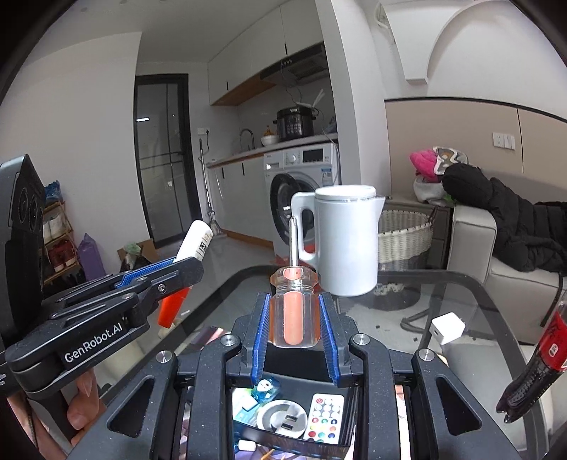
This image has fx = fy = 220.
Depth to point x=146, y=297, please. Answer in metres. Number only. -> 0.09
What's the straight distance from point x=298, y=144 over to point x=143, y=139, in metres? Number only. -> 1.79
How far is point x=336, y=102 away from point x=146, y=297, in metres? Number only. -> 1.28
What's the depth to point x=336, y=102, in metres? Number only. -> 1.01
